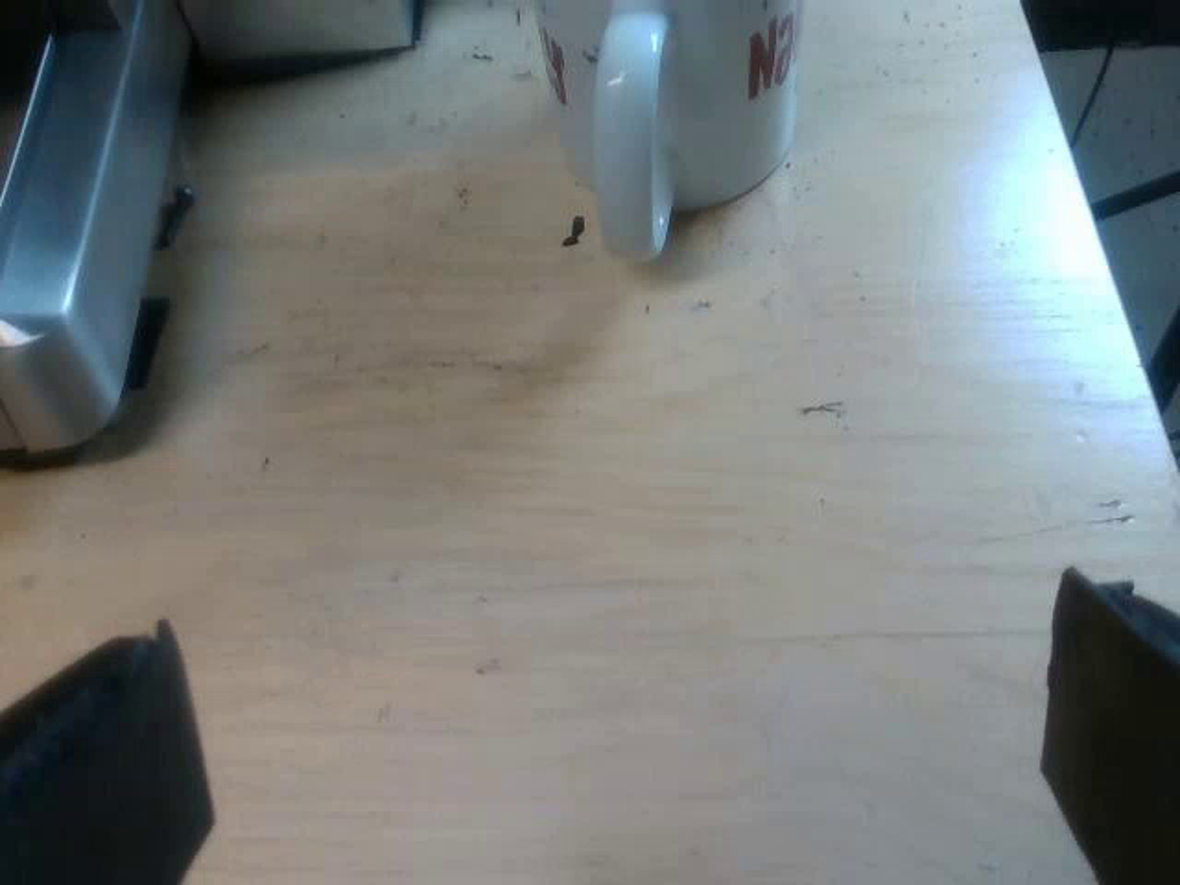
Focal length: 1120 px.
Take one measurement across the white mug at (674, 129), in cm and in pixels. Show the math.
Real size ≈ 7.5 cm
Endpoints: (563, 129), (793, 129)
Apparent size = 793 − 563 = 230 px
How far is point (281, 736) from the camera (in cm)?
29.1
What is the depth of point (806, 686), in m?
0.283
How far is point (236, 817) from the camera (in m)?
0.281
